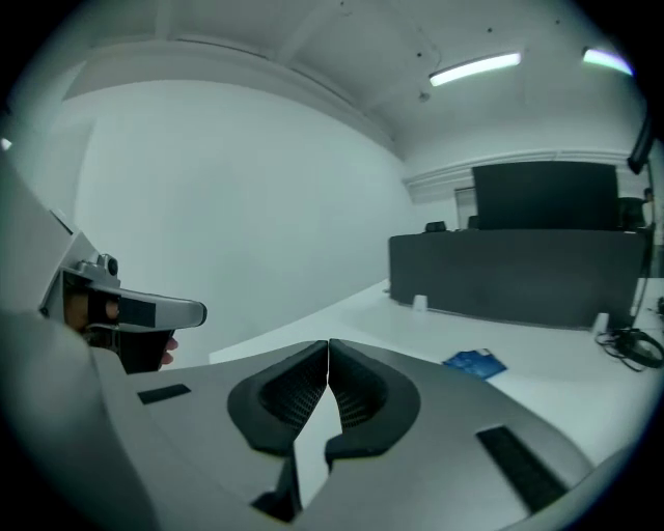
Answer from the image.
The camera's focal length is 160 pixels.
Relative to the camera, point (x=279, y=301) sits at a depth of 46.2 inches.
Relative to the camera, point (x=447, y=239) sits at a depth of 15.0 inches.
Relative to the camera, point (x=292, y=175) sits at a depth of 48.2 inches.
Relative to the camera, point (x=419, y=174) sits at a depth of 96.5 inches.
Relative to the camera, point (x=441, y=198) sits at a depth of 103.1 inches.
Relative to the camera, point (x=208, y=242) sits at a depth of 33.3 inches.
